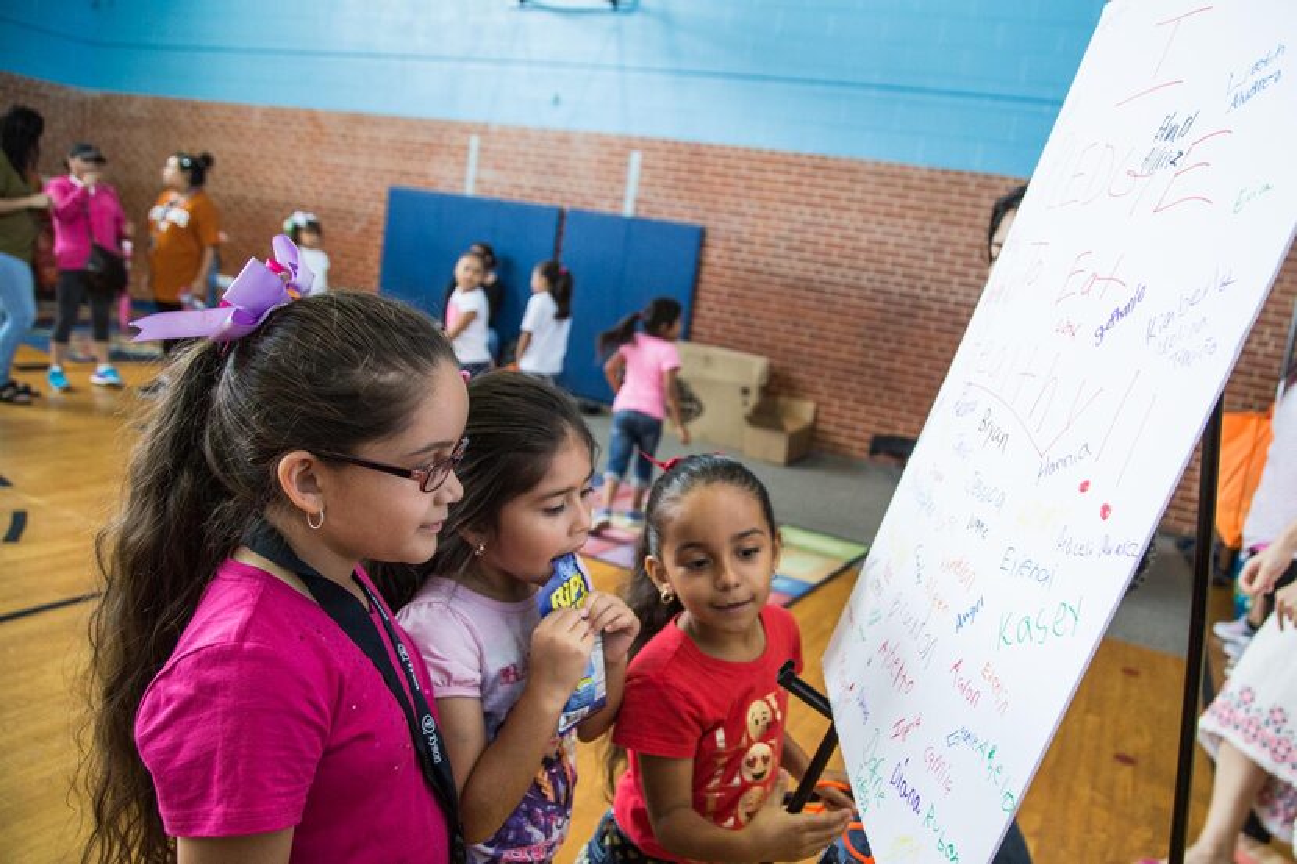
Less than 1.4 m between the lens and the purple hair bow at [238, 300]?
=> Yes.
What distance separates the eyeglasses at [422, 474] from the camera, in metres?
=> 0.963 m.
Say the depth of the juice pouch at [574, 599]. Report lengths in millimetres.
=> 1124 mm.
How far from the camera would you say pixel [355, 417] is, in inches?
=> 37.1 in.
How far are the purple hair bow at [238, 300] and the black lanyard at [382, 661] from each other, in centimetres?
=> 29.6 cm.
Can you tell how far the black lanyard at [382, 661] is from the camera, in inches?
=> 38.1 in.
